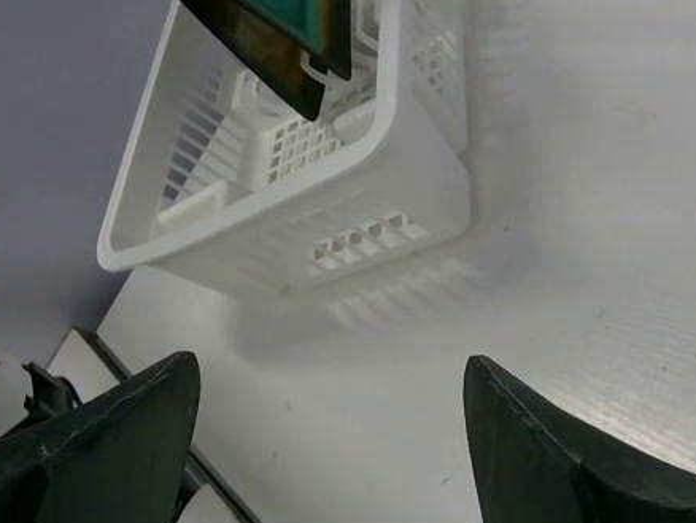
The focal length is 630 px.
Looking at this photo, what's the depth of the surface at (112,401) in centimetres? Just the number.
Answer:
10.7
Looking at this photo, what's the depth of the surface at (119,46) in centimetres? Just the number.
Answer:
77.2
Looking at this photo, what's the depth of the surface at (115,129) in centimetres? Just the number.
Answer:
79.2
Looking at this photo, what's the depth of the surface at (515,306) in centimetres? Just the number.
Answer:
41.0
